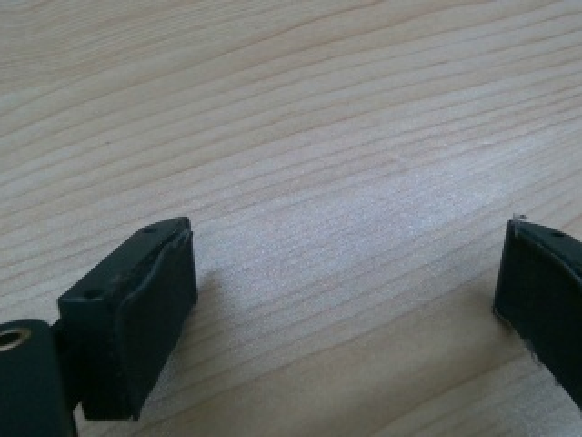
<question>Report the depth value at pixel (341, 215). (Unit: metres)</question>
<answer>0.116 metres.</answer>
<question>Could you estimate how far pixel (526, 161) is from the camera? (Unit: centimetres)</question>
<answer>12.2 centimetres.</answer>
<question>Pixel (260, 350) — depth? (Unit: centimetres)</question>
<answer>9.9 centimetres.</answer>
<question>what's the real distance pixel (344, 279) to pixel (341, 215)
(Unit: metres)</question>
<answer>0.019 metres.</answer>
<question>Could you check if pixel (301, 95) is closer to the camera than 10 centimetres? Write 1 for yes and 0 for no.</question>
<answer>0</answer>
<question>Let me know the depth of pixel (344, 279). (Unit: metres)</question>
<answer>0.107 metres.</answer>
